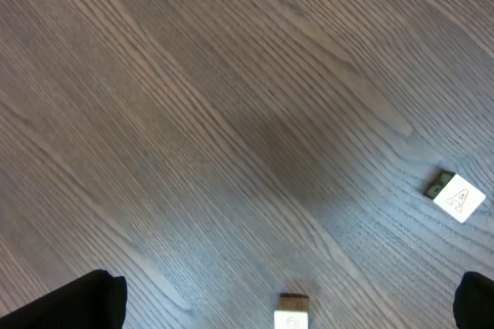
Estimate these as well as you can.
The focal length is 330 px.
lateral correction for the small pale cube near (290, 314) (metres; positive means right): +0.013
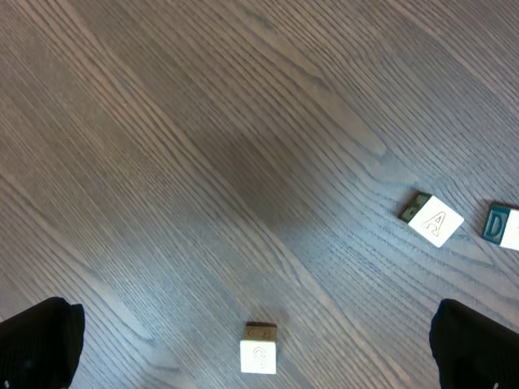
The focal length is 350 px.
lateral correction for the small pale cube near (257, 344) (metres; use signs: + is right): +0.013
